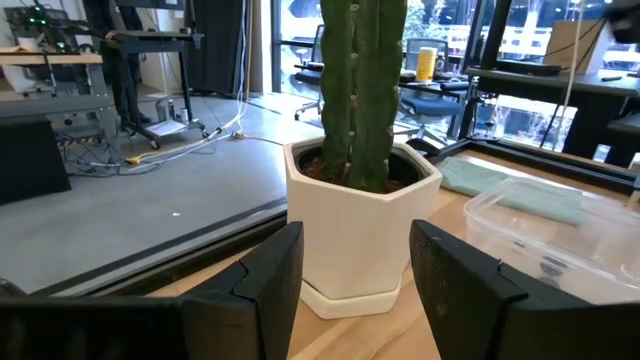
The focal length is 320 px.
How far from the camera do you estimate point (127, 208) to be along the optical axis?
6.125ft

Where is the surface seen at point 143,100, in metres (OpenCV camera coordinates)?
(-1.930, -0.892, 3.460)

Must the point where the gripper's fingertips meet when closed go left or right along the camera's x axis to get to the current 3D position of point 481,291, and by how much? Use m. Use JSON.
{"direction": "right", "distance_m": 0.021}

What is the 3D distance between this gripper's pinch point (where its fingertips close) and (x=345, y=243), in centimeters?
16.7

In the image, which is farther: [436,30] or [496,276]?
[436,30]

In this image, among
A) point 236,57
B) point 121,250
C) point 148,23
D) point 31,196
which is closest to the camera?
point 121,250

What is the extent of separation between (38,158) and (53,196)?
0.238m

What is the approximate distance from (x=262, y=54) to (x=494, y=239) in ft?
13.081

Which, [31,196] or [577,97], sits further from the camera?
[31,196]

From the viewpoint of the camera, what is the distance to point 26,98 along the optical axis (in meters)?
2.250

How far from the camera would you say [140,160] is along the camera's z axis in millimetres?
2444

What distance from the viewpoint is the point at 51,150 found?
75.98 inches

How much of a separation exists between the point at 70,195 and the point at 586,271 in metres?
2.451

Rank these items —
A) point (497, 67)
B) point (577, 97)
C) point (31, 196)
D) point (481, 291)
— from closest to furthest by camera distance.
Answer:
point (481, 291), point (577, 97), point (497, 67), point (31, 196)

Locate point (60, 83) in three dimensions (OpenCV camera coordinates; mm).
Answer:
(-1818, -693, 2219)

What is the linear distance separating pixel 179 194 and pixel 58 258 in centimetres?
70.7

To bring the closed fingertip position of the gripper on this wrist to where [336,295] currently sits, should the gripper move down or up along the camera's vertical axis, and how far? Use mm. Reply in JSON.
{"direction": "down", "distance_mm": 86}

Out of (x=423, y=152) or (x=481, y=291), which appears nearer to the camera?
(x=481, y=291)

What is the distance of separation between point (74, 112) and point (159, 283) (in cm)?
236.7

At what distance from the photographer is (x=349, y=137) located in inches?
10.59

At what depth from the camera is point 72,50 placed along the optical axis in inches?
83.64

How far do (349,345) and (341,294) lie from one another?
0.044 meters

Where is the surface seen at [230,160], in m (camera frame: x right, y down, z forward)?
(-0.729, -0.181, 2.558)

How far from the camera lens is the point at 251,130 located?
3168mm

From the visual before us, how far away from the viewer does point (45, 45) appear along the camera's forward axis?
81.38 inches

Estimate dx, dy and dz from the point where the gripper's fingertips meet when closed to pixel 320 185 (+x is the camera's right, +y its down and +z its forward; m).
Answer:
(-0.012, -0.017, 0.144)

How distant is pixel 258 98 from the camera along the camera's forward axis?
4079 mm
